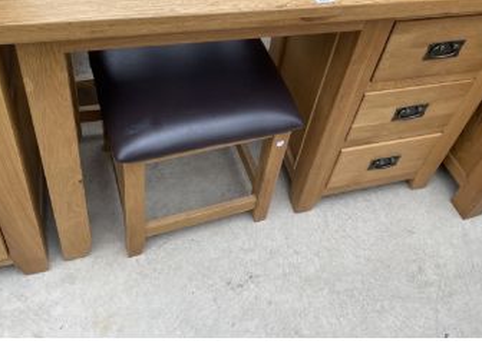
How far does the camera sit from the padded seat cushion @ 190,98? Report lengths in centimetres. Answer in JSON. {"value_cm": 162}
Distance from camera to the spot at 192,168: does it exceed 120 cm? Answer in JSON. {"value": true}
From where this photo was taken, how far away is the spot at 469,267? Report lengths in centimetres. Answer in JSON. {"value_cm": 204}
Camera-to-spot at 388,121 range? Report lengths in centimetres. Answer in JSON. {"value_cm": 184}
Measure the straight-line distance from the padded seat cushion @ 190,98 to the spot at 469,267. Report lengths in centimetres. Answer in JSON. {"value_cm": 104}
